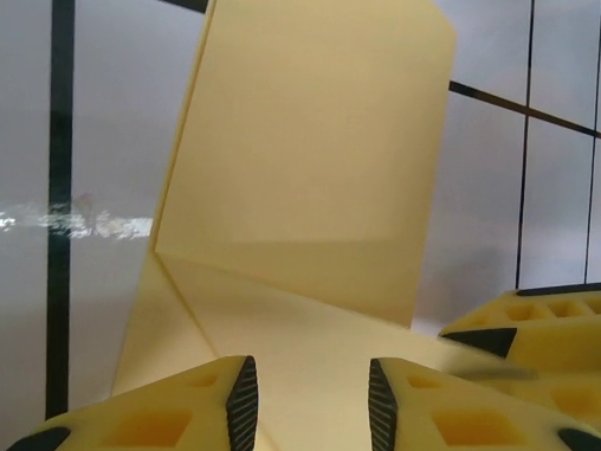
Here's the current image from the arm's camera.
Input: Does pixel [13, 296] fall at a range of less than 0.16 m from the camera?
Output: yep
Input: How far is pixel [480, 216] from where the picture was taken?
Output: It's roughly 0.193 m from the lens.
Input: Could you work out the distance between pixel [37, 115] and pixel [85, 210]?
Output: About 0.019 m.
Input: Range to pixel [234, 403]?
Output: Its depth is about 0.075 m.
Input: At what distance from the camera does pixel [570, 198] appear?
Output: I'd say 0.261 m.
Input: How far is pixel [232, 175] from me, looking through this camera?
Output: 0.111 m.
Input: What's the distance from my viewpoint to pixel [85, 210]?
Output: About 0.090 m.
